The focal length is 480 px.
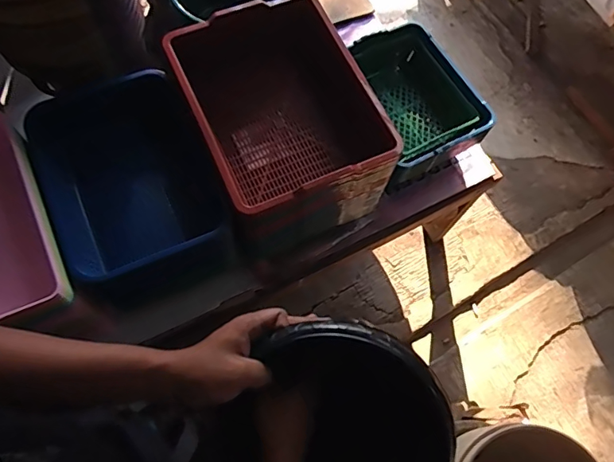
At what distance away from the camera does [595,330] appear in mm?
1474

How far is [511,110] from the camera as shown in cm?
173.9

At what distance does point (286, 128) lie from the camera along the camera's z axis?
902 millimetres

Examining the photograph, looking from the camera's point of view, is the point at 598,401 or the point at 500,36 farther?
the point at 500,36

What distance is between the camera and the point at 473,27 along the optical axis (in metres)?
1.872

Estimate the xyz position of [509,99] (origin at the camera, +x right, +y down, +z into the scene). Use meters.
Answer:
(0.734, -0.475, 1.750)

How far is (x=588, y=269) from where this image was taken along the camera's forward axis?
1.566 m

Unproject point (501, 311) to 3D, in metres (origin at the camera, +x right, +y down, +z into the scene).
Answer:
(0.613, 0.252, 1.520)

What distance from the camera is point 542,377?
1423mm

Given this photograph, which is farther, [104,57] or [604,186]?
[604,186]

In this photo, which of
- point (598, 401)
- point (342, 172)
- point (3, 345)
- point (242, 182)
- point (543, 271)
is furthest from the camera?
point (543, 271)

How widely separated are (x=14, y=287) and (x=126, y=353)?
0.401 meters

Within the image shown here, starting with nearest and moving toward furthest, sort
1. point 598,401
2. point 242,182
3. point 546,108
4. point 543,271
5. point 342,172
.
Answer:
point 342,172 → point 242,182 → point 598,401 → point 543,271 → point 546,108

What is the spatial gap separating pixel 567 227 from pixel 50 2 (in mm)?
1572

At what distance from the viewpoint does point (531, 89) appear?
5.818ft

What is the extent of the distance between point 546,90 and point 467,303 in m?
0.878

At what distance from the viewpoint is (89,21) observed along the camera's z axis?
764 millimetres

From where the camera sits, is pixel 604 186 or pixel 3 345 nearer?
pixel 3 345

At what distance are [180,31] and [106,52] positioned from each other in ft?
0.461

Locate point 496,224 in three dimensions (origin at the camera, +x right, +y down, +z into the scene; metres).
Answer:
(0.624, -0.022, 1.587)

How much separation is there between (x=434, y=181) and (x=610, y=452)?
92.9 cm

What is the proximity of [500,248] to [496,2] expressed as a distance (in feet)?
3.390

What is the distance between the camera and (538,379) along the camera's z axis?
55.92 inches
